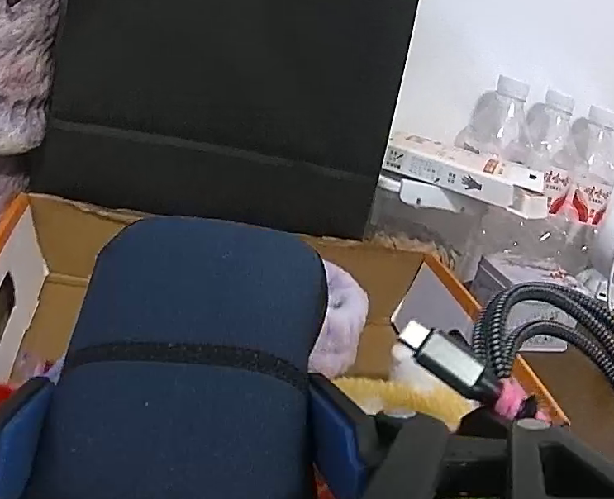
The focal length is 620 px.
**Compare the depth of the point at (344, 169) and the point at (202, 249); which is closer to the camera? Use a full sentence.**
Of the point at (344, 169) and the point at (202, 249), nearest the camera position is the point at (202, 249).

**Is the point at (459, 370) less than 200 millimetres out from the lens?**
Yes.

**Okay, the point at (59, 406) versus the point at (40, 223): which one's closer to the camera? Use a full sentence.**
Out of the point at (59, 406) and the point at (40, 223), closest to the camera is the point at (59, 406).

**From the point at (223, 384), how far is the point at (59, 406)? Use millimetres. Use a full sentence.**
The distance from the point at (223, 384) to the point at (59, 406) is 37 millimetres.

